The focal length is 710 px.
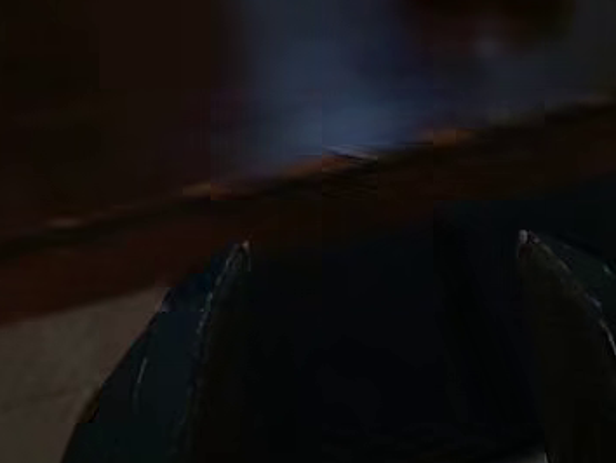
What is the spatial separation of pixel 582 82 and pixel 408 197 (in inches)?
4.90

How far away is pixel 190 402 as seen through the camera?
0.076m

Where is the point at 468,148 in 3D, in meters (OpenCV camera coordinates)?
(0.088, -0.045, 0.384)

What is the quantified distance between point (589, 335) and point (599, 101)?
0.343 metres

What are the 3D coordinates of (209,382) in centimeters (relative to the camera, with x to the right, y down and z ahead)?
(-1.1, 1.7, 8.2)

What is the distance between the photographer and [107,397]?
0.079 m

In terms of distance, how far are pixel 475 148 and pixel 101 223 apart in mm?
202

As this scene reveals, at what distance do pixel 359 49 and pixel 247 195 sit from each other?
156mm

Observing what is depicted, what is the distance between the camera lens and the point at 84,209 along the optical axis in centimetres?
36.4

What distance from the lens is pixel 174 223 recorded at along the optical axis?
0.370m

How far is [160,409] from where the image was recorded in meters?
0.076

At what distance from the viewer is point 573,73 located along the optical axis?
1.356ft

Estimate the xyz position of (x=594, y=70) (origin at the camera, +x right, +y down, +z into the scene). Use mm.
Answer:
(172, -97, 414)

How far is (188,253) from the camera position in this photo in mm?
389

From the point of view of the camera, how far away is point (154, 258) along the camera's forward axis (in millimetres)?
386

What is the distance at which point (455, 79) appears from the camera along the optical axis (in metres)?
0.423

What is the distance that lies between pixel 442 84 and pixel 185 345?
366mm
